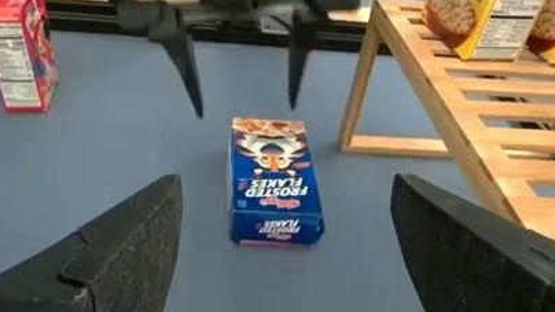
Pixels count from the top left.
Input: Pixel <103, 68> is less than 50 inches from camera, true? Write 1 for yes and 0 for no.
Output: 1
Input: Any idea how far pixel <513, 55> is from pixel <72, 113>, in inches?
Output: 16.9 inches.
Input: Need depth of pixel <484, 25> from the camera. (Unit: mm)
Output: 297 millimeters.
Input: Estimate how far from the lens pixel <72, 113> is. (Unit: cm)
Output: 48.3 centimeters.
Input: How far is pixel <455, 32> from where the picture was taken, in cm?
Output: 32.2 centimeters.
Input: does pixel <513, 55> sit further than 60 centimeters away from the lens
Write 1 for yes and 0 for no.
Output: 0
